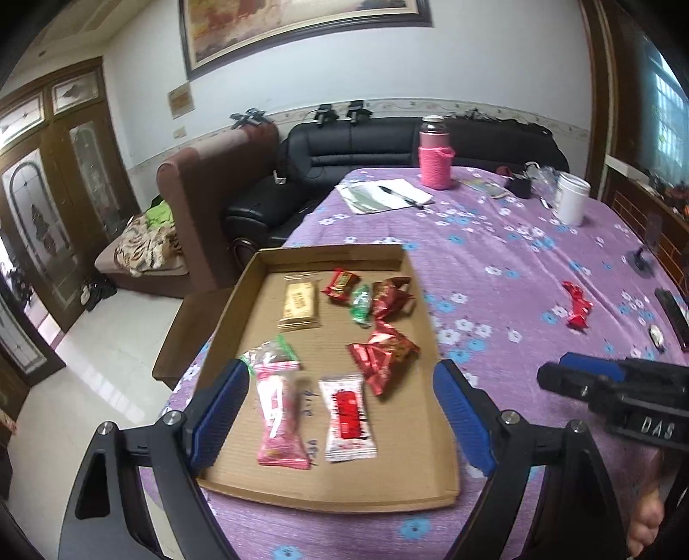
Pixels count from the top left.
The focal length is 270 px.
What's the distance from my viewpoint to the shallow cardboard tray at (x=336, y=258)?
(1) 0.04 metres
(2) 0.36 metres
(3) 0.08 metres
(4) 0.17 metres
(2) 0.36 metres
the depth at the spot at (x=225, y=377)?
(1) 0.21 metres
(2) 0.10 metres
(2) 0.10 metres
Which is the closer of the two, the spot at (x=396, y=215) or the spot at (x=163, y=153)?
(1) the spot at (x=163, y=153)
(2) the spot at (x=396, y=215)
(2) the spot at (x=396, y=215)
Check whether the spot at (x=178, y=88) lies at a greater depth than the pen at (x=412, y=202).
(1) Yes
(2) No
(1) Yes
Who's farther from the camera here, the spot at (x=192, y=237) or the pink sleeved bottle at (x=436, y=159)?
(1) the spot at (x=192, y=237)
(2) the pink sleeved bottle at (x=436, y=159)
(1) the spot at (x=192, y=237)
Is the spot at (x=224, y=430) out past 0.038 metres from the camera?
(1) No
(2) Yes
(2) Yes
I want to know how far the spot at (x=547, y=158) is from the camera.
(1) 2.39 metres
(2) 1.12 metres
(2) 1.12 metres
